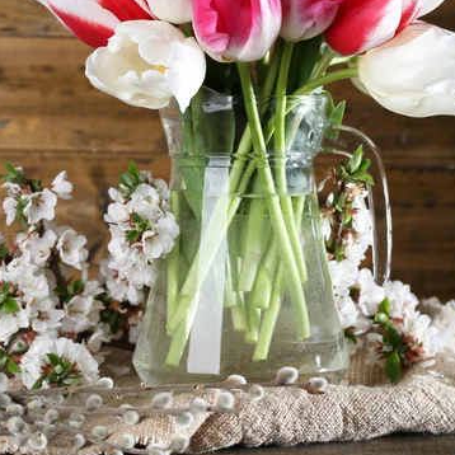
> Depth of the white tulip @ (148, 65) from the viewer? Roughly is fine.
Roughly 867 millimeters.
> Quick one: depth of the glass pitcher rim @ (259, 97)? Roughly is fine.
Roughly 897 millimeters.
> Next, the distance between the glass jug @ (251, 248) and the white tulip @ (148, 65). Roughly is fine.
Roughly 125 millimeters.
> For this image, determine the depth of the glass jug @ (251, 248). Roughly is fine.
Roughly 898 millimeters.
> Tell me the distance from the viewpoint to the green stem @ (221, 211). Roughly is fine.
Roughly 896 millimeters.
